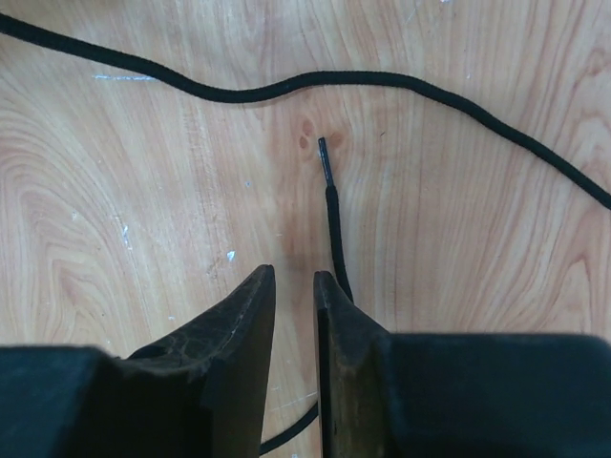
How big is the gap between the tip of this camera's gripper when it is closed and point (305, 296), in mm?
18

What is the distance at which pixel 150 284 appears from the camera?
0.526 ft

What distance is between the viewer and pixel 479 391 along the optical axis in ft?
0.102

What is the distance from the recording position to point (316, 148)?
0.145 m

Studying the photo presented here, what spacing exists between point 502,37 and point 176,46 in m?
0.108

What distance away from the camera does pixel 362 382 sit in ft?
0.140

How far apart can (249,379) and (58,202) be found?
10.5cm

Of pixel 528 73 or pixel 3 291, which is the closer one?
pixel 528 73

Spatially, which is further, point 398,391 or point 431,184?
point 431,184

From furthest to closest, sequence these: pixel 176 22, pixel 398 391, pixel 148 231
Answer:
pixel 148 231 > pixel 176 22 > pixel 398 391

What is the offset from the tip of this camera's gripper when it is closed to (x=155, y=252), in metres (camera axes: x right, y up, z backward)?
(-0.052, 0.008, -0.007)

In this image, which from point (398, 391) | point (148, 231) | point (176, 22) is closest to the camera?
point (398, 391)

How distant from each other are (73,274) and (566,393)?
0.551 ft

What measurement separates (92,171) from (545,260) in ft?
0.575

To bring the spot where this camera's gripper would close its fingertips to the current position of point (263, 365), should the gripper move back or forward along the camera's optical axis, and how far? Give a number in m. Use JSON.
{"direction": "back", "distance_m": 0.034}

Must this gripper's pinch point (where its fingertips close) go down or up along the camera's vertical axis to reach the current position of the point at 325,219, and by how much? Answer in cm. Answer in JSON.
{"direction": "up", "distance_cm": 2.1}

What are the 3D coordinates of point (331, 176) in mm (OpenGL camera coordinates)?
(10, 19, -148)

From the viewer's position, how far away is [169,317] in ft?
0.541

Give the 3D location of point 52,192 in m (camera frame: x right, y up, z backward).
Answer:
(-0.091, 0.013, -0.148)

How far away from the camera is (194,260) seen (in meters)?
0.158

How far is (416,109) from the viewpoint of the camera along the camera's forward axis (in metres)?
0.142

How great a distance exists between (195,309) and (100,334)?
4.1 cm

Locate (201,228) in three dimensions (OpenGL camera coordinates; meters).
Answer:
(-0.039, 0.000, -0.153)

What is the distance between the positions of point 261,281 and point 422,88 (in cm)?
8.3

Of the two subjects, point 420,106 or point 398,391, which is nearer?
point 398,391

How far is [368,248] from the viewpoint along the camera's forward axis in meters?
0.158

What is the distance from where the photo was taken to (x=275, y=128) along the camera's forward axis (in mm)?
142
